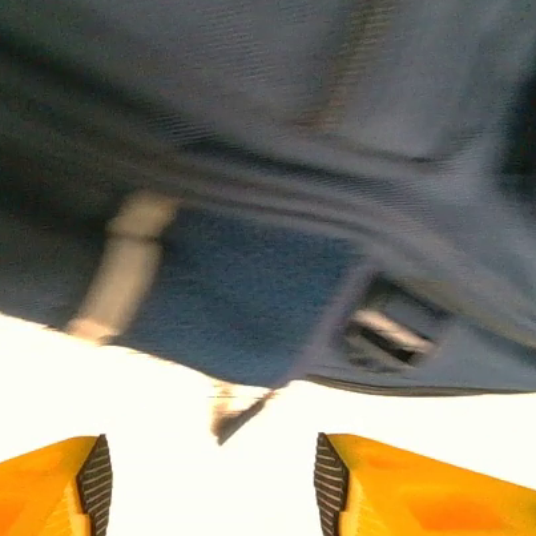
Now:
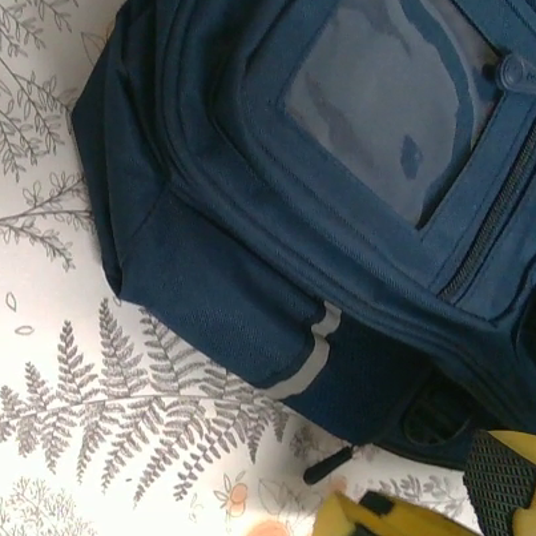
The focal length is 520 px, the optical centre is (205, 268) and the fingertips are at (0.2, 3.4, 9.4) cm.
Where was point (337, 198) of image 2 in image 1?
out of view
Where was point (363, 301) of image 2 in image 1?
[152, 155]
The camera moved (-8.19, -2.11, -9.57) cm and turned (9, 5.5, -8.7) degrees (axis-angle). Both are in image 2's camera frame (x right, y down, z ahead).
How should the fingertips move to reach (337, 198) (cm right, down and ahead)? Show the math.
Match in image 1: out of view, so can't triangulate
Estimated depth ≈ 17.9 cm
Right of the camera = (x − centre x) × depth ÷ focal length = (337 − 205) × 17.9 ÷ 520 = 4.5 cm
Down from the camera = (y − centre y) × depth ÷ focal length = (198 − 268) × 17.9 ÷ 520 = -2.4 cm
From the fingertips = (right, down, depth) − fingertips = (4.5, -2.4, 17.9) − (0.2, 3.4, 9.4) = (4.3, -5.8, 8.5) cm
Between the fingers? no
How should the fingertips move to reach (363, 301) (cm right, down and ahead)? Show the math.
Match in image 1: (152, 155)
Lens distortion: small
Without the rotation = (152, 155) rotated by (-9, -5.5, 8.7) degrees = (114, 227)
Parallax in x = 114 − 363 = -249 px
Pixels from centre = 114 − 205 = -91 px
Depth = (focal length × move right − pixels from centre × move ahead) ÷ parallax = (520 × (-8.19) − (-91) × (-9.57)) ÷ (-249) = (-4258.8 − 870.87) ÷ (-249) = -5129.67 ÷ (-249) = 20.6 cm
Right of the camera = (x − centre x) × depth ÷ focal length = (363 − 205) × 20.6 ÷ 520 = 6.3 cm
Down from the camera = (y − centre y) × depth ÷ focal length = (301 − 268) × 20.6 ÷ 520 = 1.3 cm
From the fingertips = (right, down, depth) − fingertips = (6.3, 1.3, 20.6) − (0.2, 3.4, 9.4) = (6.1, -2.1, 11.2) cm
Between the fingers? no
